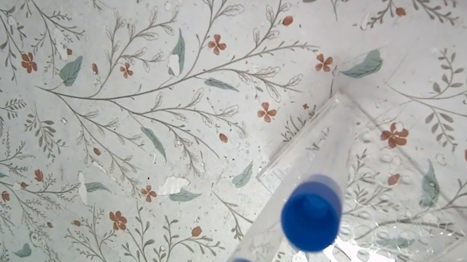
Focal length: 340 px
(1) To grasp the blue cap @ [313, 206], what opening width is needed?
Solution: Close to 1.5 centimetres.
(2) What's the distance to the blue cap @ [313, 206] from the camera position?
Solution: Roughly 8.8 centimetres.
